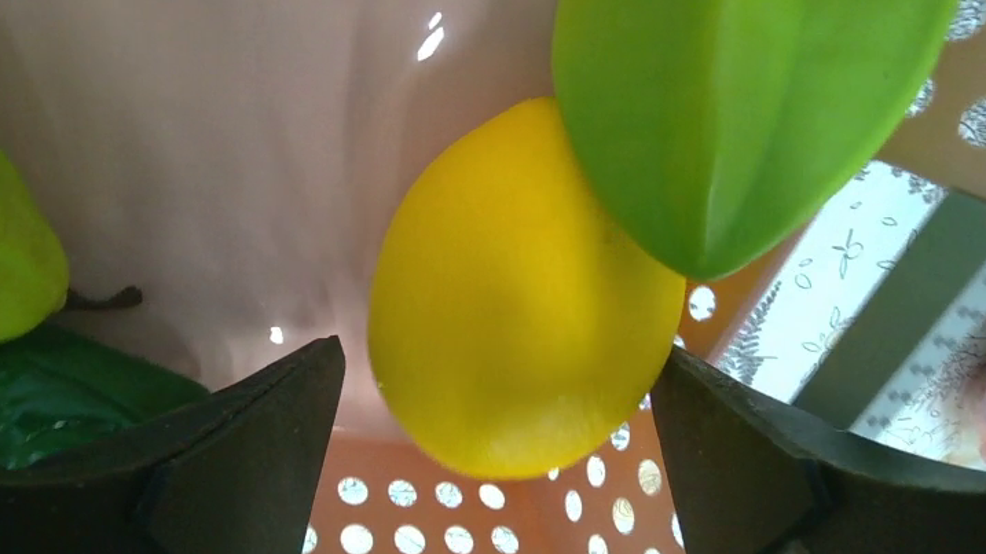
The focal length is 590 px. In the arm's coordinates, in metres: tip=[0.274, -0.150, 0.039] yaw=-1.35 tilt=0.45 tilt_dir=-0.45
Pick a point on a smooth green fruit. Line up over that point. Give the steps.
Smooth green fruit: at (740, 80)
Spot straight below the gripper: (492, 352)
Error right in the image ≈ 0.022 m
Error up in the image ≈ 0.075 m
Image right, in the arm's axes = (cos(yaw), sin(yaw)) = (cos(-1.35), sin(-1.35)) = (0.219, -0.976)
Image up, in the arm's axes = (-sin(yaw), cos(yaw)) = (0.976, 0.219)
Move = error right × image right + error up × image up = 0.022 × (0.219, -0.976) + 0.075 × (0.976, 0.219) = (0.078, -0.005) m
New position = tip + move = (0.274, -0.150) + (0.078, -0.005) = (0.352, -0.155) m
Length of the move = √(0.078² + (-0.005)²) = 0.078 m
Already lined up (within 0.02 m)? 0.078 ≥ 0.02, so no
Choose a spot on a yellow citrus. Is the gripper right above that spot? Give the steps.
Yellow citrus: at (520, 300)
Spot straight below the gripper: (492, 352)
Error right in the image ≈ -0.001 m
Error up in the image ≈ 0.031 m
Image right, in the arm's axes = (cos(yaw), sin(yaw)) = (cos(-1.35), sin(-1.35)) = (0.219, -0.976)
Image up, in the arm's axes = (-sin(yaw), cos(yaw)) = (0.976, 0.219)
Move = error right × image right + error up × image up = -0.001 × (0.219, -0.976) + 0.031 × (0.976, 0.219) = (0.030, 0.008) m
New position = tip + move = (0.274, -0.150) + (0.030, 0.008) = (0.304, -0.142) m
Length of the move = √(0.030² + 0.008²) = 0.031 m
Lined up (within 0.02 m)? 0.031 ≥ 0.02, so no
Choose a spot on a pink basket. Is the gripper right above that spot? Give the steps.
Pink basket: at (465, 534)
Spot straight below the gripper: (492, 352)
Error right in the image ≈ -0.010 m
Error up in the image ≈ -0.059 m
Image right, in the arm's axes = (cos(yaw), sin(yaw)) = (cos(-1.35), sin(-1.35)) = (0.219, -0.976)
Image up, in the arm's axes = (-sin(yaw), cos(yaw)) = (0.976, 0.219)
Move = error right × image right + error up × image up = -0.010 × (0.219, -0.976) + (-0.059) × (0.976, 0.219) = (-0.060, -0.003) m
New position = tip + move = (0.274, -0.150) + (-0.060, -0.003) = (0.214, -0.153) m
Length of the move = √((-0.060)² + (-0.003)²) = 0.060 m
Lined up (within 0.02 m)? 0.060 ≥ 0.02, so no
